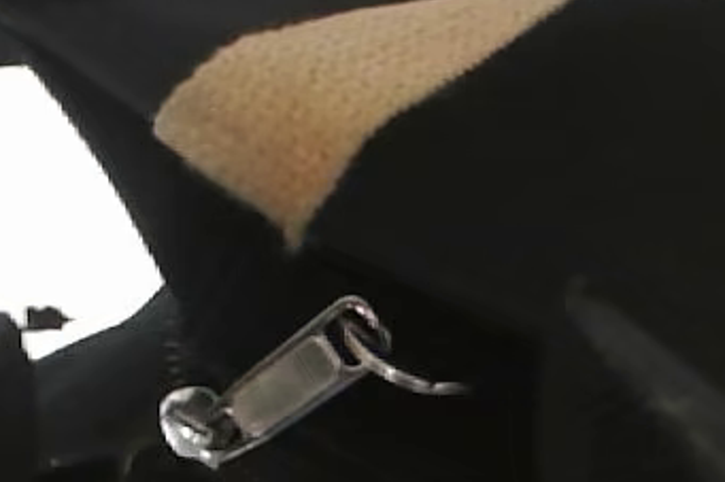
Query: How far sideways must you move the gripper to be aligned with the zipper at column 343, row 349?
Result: 0.007 m right.
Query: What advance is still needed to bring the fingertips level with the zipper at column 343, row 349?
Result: 0.012 m.
